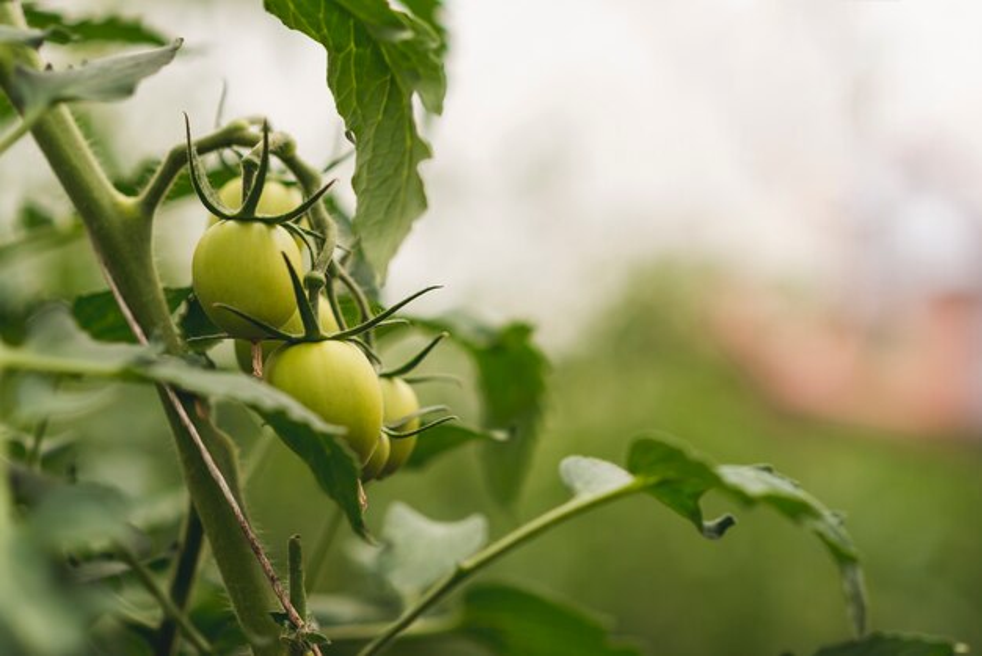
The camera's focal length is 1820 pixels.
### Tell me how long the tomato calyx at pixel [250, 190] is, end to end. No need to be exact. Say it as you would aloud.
Two inches

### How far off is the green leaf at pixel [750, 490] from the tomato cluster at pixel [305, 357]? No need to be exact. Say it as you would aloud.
Five inches

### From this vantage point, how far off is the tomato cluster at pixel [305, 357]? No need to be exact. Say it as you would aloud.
Twenty-one inches

